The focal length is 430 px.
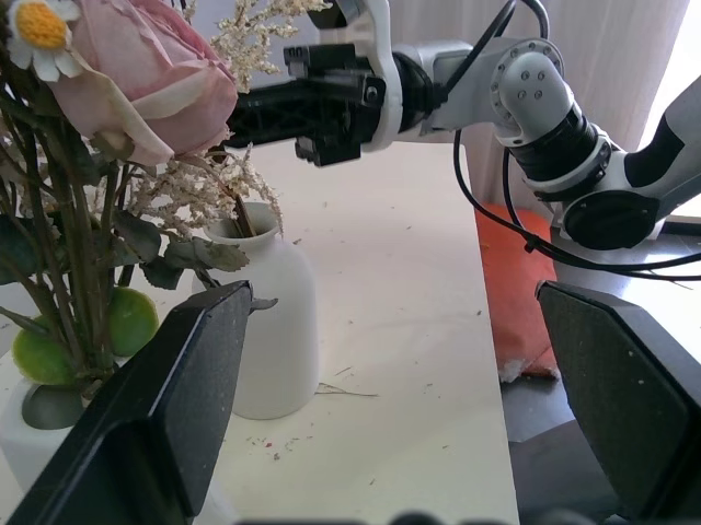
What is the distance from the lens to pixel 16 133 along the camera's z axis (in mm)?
118

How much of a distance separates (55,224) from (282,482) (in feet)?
0.678

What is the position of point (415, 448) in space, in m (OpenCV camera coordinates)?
(0.042, 0.122, 0.286)

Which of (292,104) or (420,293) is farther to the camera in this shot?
(420,293)

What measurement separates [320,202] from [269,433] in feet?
1.107

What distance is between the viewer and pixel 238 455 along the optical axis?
28.4cm

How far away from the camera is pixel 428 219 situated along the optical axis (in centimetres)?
53.5

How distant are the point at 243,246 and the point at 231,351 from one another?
0.514 feet

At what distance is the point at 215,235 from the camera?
0.241 m

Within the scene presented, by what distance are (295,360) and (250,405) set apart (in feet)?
0.154

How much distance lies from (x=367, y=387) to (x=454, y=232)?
251 mm

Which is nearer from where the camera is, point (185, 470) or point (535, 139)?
point (185, 470)

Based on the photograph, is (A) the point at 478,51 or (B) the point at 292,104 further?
(A) the point at 478,51

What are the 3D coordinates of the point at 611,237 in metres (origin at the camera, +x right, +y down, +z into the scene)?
(0.213, -0.023, 0.352)

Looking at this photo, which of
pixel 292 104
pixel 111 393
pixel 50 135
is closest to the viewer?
pixel 111 393

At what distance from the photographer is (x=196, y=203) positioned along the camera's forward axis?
153 mm

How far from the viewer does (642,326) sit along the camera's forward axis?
0.238ft

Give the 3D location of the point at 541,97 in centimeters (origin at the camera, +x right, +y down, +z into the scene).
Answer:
(13.1, -11.6, 29.5)

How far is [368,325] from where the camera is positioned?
1.258 feet

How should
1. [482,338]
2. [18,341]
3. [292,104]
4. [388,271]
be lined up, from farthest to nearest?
[388,271] → [482,338] → [292,104] → [18,341]

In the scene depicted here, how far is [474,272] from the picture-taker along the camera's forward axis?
441 mm

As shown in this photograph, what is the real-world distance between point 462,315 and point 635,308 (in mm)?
319

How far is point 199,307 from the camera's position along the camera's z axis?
0.079 m
